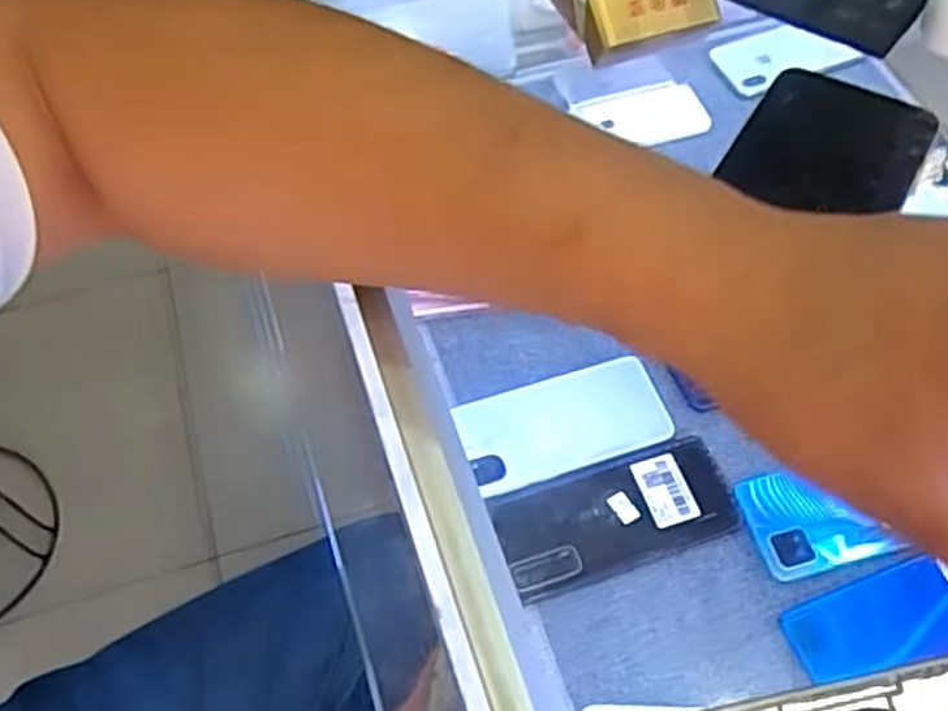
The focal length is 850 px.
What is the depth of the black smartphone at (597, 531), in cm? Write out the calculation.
Edge pixels: (502, 553), (723, 475)
Physical size parallel to the image plane ≈ 15.2 cm
Size in the image = √((723 - 502)² + (553 - 475)²) = 234 px
Distance from the camera = focal length × physical size / size in the image = 850 × 15.2 / 234 = 55.2 cm
